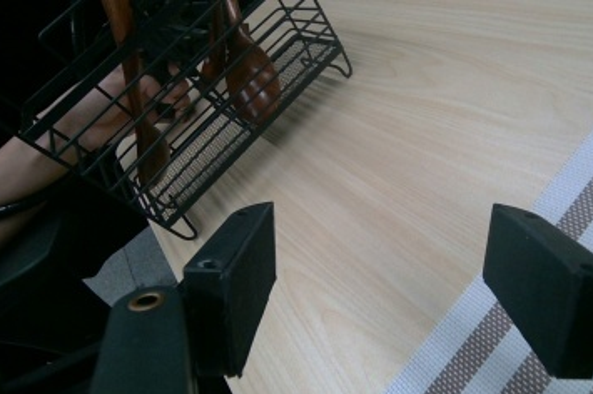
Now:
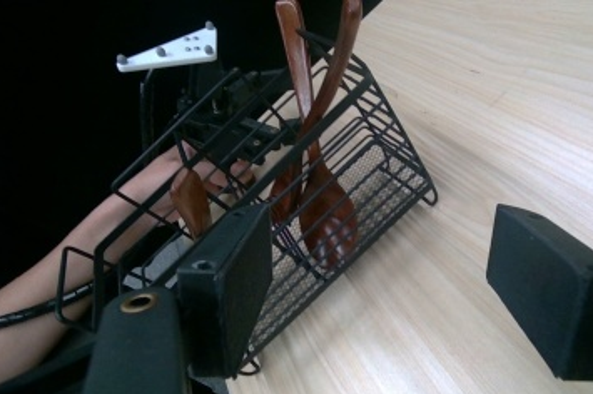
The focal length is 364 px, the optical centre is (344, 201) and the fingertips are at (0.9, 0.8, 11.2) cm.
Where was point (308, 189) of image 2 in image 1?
[231, 54]
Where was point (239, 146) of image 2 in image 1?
[172, 45]
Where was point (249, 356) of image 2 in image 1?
[179, 214]
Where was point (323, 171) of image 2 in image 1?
[241, 37]
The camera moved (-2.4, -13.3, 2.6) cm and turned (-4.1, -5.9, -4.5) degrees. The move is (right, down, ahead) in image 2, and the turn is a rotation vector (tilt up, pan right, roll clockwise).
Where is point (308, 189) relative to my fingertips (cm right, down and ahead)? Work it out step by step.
Match in image 1: (231, 54)
Lens distortion: small
With the camera's turn undone = (231, 54) rotated by (4.1, 5.9, 4.5) degrees = (281, 20)
Shift in y = 20 - 189 = -169 px
Pixels from centre = 20 - 201 = -181 px
Depth = (focal length * move down - pixels from centre * move ahead) / shift = (364 * (-13.3) - (-181) * 2.6) / (-169) = (-4841.2 - (-470.6)) / (-169) = -4370.6 / (-169) = 25.9 cm
Right of the camera = (x - centre x) * depth / focal length = (308 - 344) * 25.9 / 364 = -2.6 cm
Down from the camera = (y - centre y) * depth / focal length = (189 - 201) * 25.9 / 364 = -0.9 cm
From the fingertips = (right, down, depth) - fingertips = (-2.6, -0.9, 25.9) - (0.9, 0.8, 11.2) = (-3.5, -1.7, 14.7) cm
Would closing now pinch that exact spot? no
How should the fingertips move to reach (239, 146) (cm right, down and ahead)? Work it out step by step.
Match in image 1: (172, 45)
Lens distortion: small
With the camera's turn undone = (172, 45) rotated by (4.1, 5.9, 4.5) degrees = (224, 9)
Shift in y = 9 - 146 = -137 px
Pixels from centre = 9 - 201 = -192 px
Depth = (focal length * move down - pixels from centre * move ahead) / shift = (364 * (-13.3) - (-192) * 2.6) / (-137) = (-4841.2 - (-499.2)) / (-137) = -4342 / (-137) = 31.7 cm
Right of the camera = (x - centre x) * depth / focal length = (239 - 344) * 31.7 / 364 = -9.1 cm
Down from the camera = (y - centre y) * depth / focal length = (146 - 201) * 31.7 / 364 = -4.8 cm
From the fingertips = (right, down, depth) - fingertips = (-9.1, -4.8, 31.7) - (0.9, 0.8, 11.2) = (-10.0, -5.6, 20.5) cm
Would closing now pinch that exact spot? no
